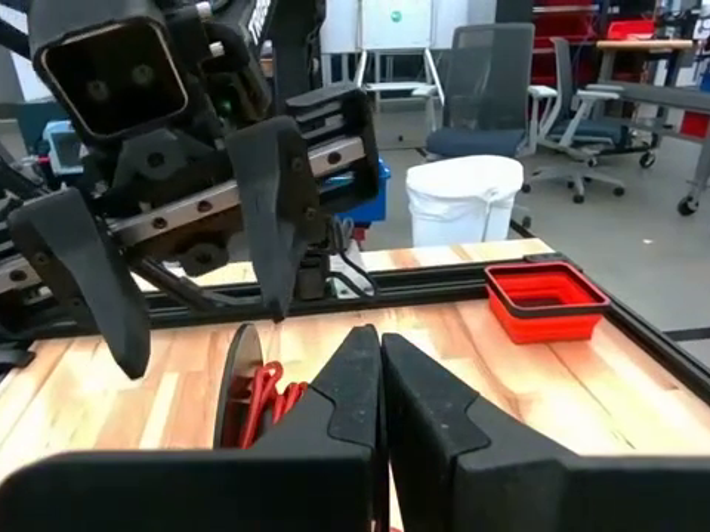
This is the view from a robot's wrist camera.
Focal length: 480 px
<question>Is it more than 7000 millimetres from the camera to point (676, 182)? Yes or no?</question>
<answer>no</answer>
<question>Depth of point (658, 73) from the viewer? (in millimeters) Just the number.</question>
<answer>3634</answer>
<question>How far back from the lens is point (129, 155)? (in millimeters) Just the number.</question>
<answer>187</answer>
<question>How far into the scene is point (354, 322), counting from the camera? (in millimeters) Just the number.</question>
<answer>612</answer>
<question>How far does point (354, 322) sit from point (672, 441)? (in millimeters) Just the number.</question>
<answer>344</answer>
<question>Which object, point (472, 46) or point (28, 285), has more distance to the camera?</question>
<answer>point (472, 46)</answer>
